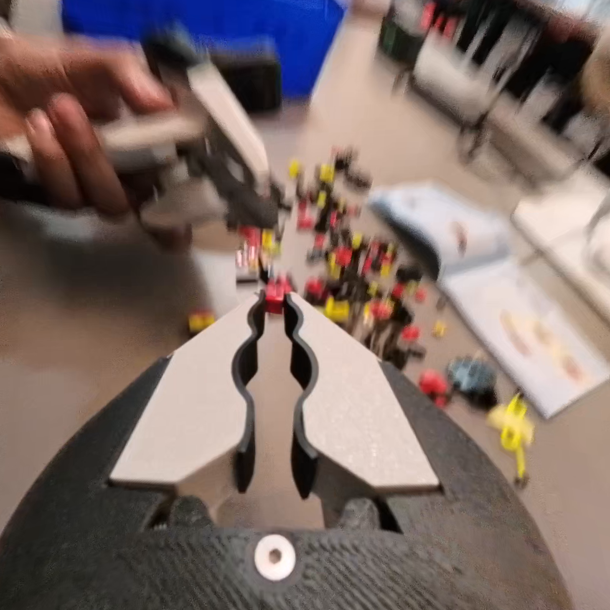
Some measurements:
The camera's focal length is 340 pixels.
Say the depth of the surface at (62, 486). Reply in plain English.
The distance from the camera to the surface at (62, 486) is 0.057 metres.
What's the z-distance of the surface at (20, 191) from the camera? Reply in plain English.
The surface at (20, 191) has a depth from the camera of 0.171 metres.
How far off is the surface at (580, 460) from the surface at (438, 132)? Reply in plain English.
The estimated distance from the surface at (580, 460) to the surface at (438, 132) is 0.447 metres.
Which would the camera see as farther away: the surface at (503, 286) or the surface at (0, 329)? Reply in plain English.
Seen from the camera, of the surface at (503, 286) and the surface at (0, 329) the further one is the surface at (503, 286).
